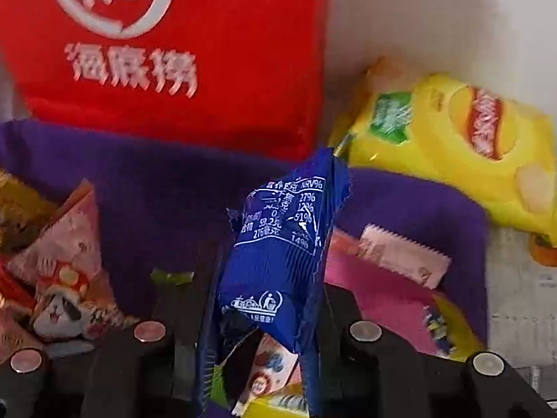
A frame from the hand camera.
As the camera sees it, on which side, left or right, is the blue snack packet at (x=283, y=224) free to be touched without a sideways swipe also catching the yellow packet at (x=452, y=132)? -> left
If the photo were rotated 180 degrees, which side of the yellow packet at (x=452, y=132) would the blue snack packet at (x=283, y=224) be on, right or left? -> right
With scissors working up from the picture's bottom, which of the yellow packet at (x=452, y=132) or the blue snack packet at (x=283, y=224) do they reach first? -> the blue snack packet
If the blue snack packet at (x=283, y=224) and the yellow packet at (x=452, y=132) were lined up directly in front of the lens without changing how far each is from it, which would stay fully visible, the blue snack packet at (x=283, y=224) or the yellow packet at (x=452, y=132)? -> the blue snack packet
